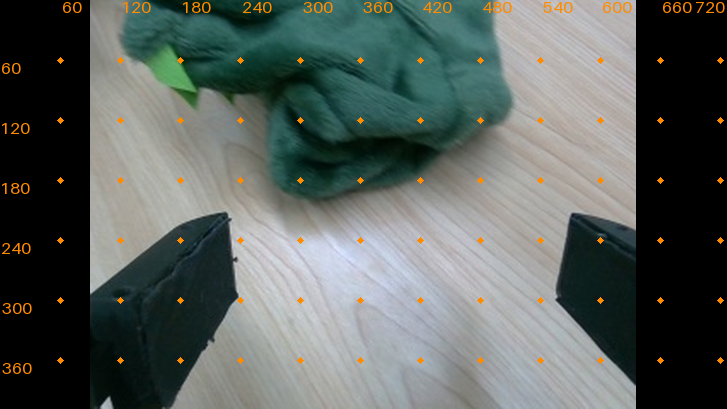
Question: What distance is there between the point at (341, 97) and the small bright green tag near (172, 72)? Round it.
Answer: It comes to 6 centimetres.

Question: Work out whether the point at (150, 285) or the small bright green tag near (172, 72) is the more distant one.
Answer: The small bright green tag near (172, 72) is more distant.

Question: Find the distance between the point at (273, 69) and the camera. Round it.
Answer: Close to 12 centimetres.

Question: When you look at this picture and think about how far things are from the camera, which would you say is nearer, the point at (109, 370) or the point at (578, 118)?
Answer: Looks like the point at (109, 370).

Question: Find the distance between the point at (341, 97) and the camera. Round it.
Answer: Its depth is about 12 centimetres.

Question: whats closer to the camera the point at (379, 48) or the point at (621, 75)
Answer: The point at (379, 48).

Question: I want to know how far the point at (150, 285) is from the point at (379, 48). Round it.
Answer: 11 centimetres or so.

